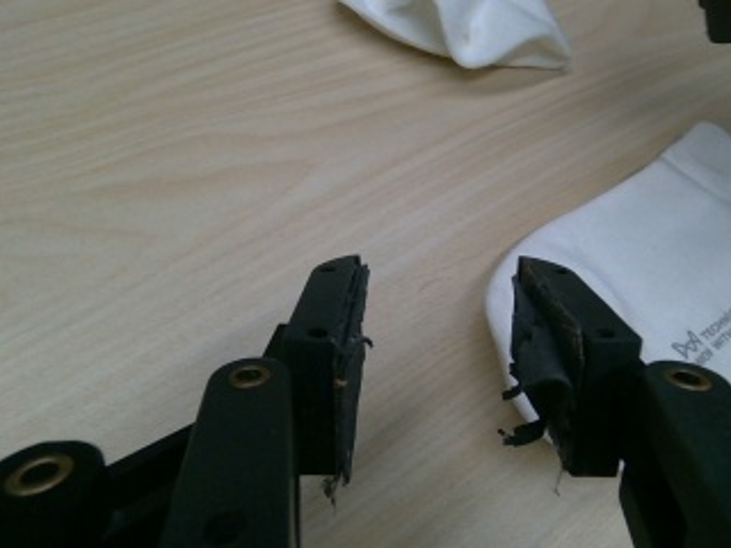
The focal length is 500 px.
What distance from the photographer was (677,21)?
26.3 cm

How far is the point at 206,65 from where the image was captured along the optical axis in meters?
0.19

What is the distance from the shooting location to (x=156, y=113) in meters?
0.18

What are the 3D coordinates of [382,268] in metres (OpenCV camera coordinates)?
(0.006, -0.002, 0.155)

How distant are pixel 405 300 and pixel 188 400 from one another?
0.07 metres

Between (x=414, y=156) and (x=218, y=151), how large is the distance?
0.07 metres

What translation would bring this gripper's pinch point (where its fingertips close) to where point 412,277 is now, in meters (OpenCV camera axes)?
(-0.002, -0.006, 0.043)

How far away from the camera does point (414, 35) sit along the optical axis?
0.20 m

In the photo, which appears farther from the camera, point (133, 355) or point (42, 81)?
point (42, 81)

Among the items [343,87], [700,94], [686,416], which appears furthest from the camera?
[700,94]

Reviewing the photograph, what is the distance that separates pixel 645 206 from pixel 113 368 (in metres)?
0.18

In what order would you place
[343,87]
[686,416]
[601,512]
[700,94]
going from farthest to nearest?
[700,94], [343,87], [601,512], [686,416]

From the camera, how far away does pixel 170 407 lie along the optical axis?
0.415ft

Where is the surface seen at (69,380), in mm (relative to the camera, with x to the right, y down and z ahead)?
(-73, 26, 127)

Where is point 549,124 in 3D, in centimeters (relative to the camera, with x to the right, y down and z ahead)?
(7.7, -6.3, 20.2)

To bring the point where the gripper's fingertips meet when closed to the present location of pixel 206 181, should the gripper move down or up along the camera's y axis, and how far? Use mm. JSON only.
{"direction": "up", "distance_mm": 37}

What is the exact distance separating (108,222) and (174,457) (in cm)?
10.9

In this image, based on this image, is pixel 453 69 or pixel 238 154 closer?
pixel 238 154

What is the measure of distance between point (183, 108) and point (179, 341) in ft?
0.29

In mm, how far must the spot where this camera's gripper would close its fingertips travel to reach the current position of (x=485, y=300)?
45

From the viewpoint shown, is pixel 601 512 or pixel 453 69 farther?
pixel 453 69

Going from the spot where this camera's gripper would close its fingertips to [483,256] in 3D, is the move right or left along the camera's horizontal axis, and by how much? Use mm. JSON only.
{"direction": "right", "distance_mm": 22}

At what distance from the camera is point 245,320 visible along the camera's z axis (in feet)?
0.46

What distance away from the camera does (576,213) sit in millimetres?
175

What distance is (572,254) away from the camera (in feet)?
0.54

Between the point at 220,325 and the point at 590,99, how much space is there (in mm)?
185

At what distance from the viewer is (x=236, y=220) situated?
15.8 cm
